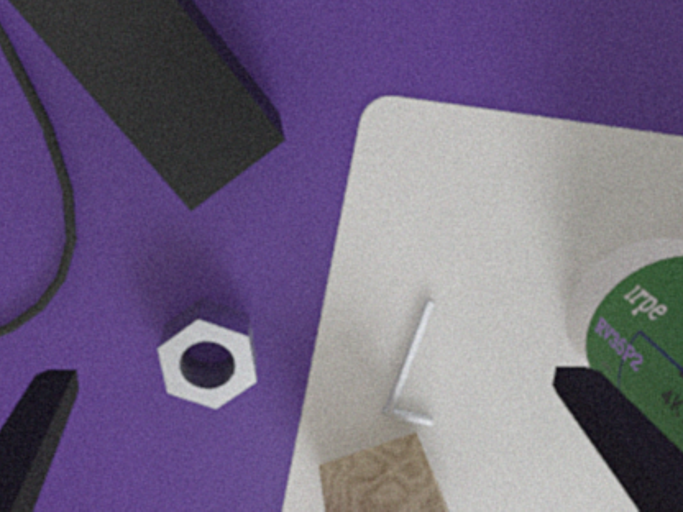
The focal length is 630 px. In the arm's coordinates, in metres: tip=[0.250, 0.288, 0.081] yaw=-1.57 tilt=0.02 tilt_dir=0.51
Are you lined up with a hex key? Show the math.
Hex key: pixel (404, 371)
Spot straight below the gripper: (280, 156)
Error right in the image ≈ 0.048 m
Error up in the image ≈ -0.084 m
Image right, in the arm's axes = (cos(yaw), sin(yaw)) = (cos(-1.57), sin(-1.57)) = (0.001, -1.000)
Image up, in the arm's axes = (-sin(yaw), cos(yaw)) = (1.000, 0.001)
Move = error right * image right + error up * image up = 0.048 * (0.001, -1.000) + (-0.084) * (1.000, 0.001) = (-0.084, -0.048) m
Goal = tip + move = (0.250, 0.288) + (-0.084, -0.048) = (0.166, 0.240) m
Length of the move = sqrt((-0.084)^2 + (-0.048)^2) = 0.097 m
Lined up (within 0.02 m)? 0.097 >= 0.02, so no
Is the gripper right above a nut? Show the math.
Nut: pixel (201, 373)
Spot straight below the gripper: (280, 156)
Error right in the image ≈ -0.029 m
Error up in the image ≈ -0.082 m
Image right, in the arm's axes = (cos(yaw), sin(yaw)) = (cos(-1.57), sin(-1.57)) = (0.001, -1.000)
Image up, in the arm's axes = (-sin(yaw), cos(yaw)) = (1.000, 0.001)
Move = error right * image right + error up * image up = -0.029 * (0.001, -1.000) + (-0.082) * (1.000, 0.001) = (-0.082, 0.029) m
Goal = tip + move = (0.250, 0.288) + (-0.082, 0.029) = (0.168, 0.317) m
Length of the move = sqrt((-0.082)^2 + 0.029^2) = 0.087 m
Lined up (within 0.02 m)? 0.087 >= 0.02, so no
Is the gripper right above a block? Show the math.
Block: pixel (148, 58)
Spot straight below the gripper: (280, 156)
Error right in the image ≈ -0.037 m
Error up in the image ≈ 0.036 m
Image right, in the arm's axes = (cos(yaw), sin(yaw)) = (cos(-1.57), sin(-1.57)) = (0.001, -1.000)
Image up, in the arm's axes = (-sin(yaw), cos(yaw)) = (1.000, 0.001)
Move = error right * image right + error up * image up = -0.037 * (0.001, -1.000) + 0.036 * (1.000, 0.001) = (0.036, 0.037) m
Goal = tip + move = (0.250, 0.288) + (0.036, 0.037) = (0.286, 0.325) m
Length of the move = sqrt(0.036^2 + 0.037^2) = 0.052 m
Lined up (within 0.02 m)? 0.052 >= 0.02, so no
